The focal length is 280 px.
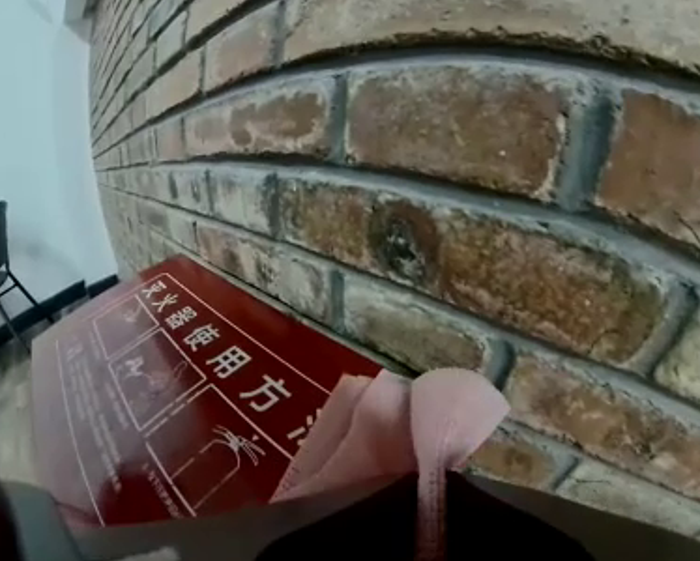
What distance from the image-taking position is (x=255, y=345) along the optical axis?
180 millimetres

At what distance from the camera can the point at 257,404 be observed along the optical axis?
0.139m

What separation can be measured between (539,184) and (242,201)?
0.224m

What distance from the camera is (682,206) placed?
5.4 centimetres

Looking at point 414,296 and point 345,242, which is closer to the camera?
point 414,296

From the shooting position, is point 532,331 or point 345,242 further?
point 345,242

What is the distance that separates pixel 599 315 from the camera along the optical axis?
83mm

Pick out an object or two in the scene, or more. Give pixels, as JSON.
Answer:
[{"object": "box", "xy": [156, 402]}]

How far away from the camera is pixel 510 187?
10.0 centimetres

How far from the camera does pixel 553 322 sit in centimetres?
9.9

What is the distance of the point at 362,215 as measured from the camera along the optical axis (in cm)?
15.9

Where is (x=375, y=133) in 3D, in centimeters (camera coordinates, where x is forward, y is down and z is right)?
(13.8, -7.3, 1.0)

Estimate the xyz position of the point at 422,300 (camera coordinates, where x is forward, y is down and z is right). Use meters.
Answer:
(0.147, 0.010, 0.038)

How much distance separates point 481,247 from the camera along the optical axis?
115mm

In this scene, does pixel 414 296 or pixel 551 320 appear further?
pixel 414 296

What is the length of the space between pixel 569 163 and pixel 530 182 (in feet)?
0.054

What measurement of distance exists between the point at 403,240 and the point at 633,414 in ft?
0.477

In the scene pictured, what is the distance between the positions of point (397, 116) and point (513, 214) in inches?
2.77
